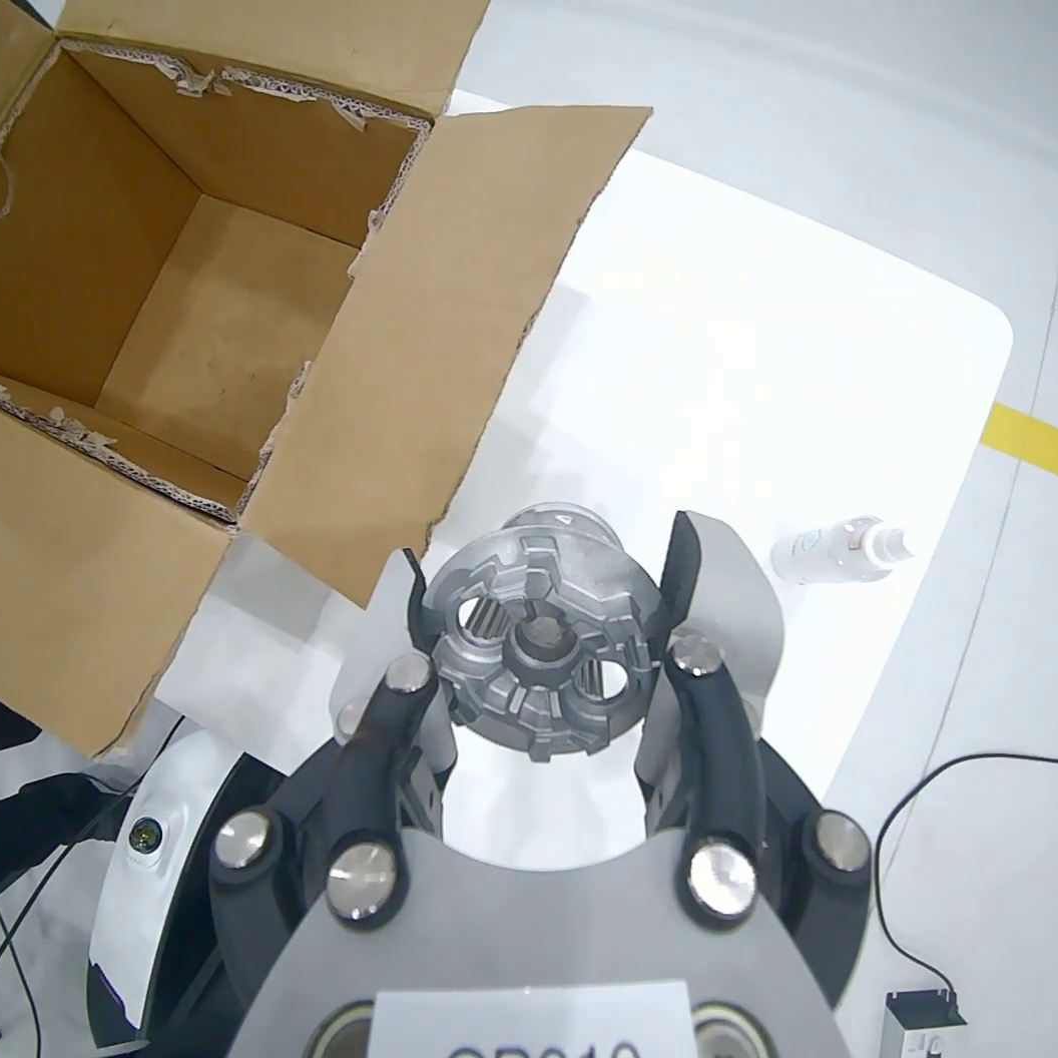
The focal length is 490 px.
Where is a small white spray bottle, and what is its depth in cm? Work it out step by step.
Position in the image: (840, 550)
Endpoints: (832, 525), (848, 582)
Apparent size = sqrt((848 - 832)^2 + (582 - 525)^2) = 59 px
Actual size: about 3.6 cm
Depth = focal length * actual size / apparent size = 490 * 3.6 / 59 = 29.9 cm
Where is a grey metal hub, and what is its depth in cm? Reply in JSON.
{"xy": [539, 641], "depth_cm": 11.7}
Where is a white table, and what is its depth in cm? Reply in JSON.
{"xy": [739, 352], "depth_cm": 38.4}
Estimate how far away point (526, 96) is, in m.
1.10
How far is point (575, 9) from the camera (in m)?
1.12
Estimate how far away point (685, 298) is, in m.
0.39
